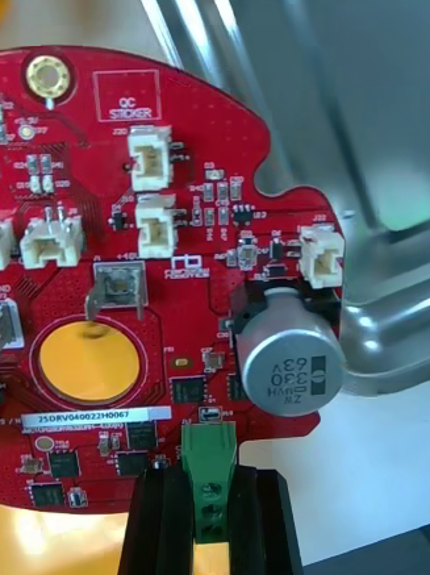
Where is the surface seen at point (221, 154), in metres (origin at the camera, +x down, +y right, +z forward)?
(-0.024, 0.001, 0.093)

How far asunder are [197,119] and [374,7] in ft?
0.483

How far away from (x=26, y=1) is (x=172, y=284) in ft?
0.506

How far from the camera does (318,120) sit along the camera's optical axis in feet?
0.684

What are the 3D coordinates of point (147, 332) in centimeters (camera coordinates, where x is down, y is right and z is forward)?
(0.9, -1.4, 10.7)

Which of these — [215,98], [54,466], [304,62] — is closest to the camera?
[215,98]

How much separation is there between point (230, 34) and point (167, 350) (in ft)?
0.464

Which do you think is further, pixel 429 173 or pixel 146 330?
pixel 429 173

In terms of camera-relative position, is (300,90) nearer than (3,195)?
No

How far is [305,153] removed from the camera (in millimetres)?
213

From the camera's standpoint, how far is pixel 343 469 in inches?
10.82

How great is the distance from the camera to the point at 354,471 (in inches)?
10.86

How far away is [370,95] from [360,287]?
0.084 m

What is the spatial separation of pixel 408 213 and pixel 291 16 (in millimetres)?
97

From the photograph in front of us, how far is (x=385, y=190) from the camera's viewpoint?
0.722 ft

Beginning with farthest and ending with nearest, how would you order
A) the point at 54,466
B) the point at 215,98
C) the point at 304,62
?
the point at 304,62, the point at 54,466, the point at 215,98

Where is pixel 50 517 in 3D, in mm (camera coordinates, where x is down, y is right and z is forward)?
(117, -84, 272)

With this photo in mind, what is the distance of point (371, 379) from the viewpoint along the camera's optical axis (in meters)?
0.220

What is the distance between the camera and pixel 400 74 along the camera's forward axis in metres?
0.204

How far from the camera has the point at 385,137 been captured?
0.212m

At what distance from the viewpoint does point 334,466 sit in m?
0.274

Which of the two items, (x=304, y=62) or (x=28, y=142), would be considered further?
(x=304, y=62)

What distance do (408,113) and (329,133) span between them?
0.034 meters
